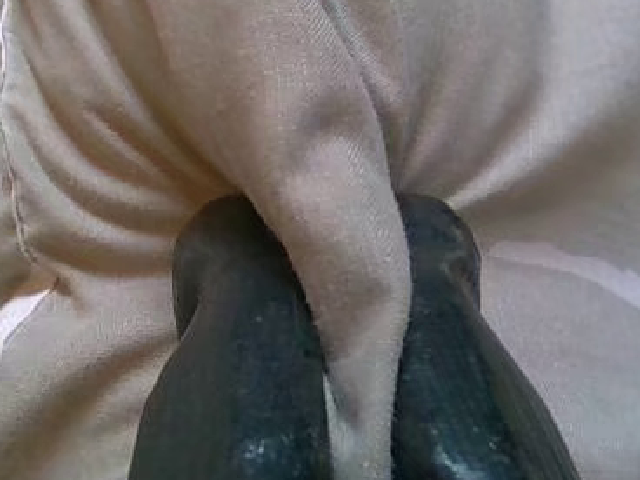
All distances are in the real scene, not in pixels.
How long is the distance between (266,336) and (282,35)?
30 mm

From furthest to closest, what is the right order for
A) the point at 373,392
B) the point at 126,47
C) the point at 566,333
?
the point at 566,333 > the point at 126,47 > the point at 373,392

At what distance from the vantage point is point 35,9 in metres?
0.11

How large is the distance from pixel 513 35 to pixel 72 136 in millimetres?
69

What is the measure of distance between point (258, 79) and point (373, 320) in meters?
0.03

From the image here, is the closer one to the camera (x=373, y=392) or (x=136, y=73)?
(x=373, y=392)

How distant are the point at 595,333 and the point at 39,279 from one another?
0.10 metres

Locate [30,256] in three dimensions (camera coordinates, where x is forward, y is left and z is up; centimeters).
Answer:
(12.7, 5.4, -0.3)

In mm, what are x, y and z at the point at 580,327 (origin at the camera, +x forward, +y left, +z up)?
(114, -41, -14)

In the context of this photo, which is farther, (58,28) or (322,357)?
(58,28)

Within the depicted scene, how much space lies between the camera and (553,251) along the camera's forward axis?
11.8cm

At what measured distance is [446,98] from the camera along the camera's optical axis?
9.7 centimetres

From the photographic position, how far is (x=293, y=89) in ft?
0.22

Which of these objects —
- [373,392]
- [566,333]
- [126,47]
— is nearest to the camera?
[373,392]

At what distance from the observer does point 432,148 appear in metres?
0.10

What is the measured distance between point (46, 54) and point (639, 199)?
100 mm

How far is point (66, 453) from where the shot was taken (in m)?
0.11

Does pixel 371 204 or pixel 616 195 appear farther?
pixel 616 195

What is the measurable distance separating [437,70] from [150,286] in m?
0.05

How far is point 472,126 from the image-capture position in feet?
0.33

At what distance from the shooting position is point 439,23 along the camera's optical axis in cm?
9.4

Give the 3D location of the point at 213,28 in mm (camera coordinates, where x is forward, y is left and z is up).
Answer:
(71, 11, 22)

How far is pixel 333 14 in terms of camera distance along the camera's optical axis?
77 millimetres
